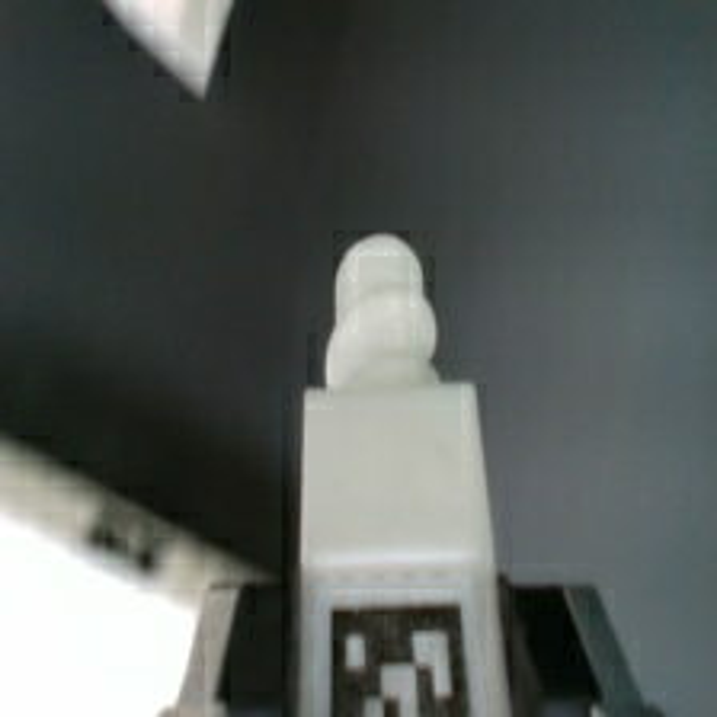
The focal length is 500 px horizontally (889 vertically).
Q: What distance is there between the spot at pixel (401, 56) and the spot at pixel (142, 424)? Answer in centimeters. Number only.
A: 11.6
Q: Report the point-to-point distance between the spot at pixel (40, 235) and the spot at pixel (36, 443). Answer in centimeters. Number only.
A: 4.0
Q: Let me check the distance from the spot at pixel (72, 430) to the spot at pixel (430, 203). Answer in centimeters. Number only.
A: 13.3
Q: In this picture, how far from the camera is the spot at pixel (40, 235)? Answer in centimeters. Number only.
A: 17.1
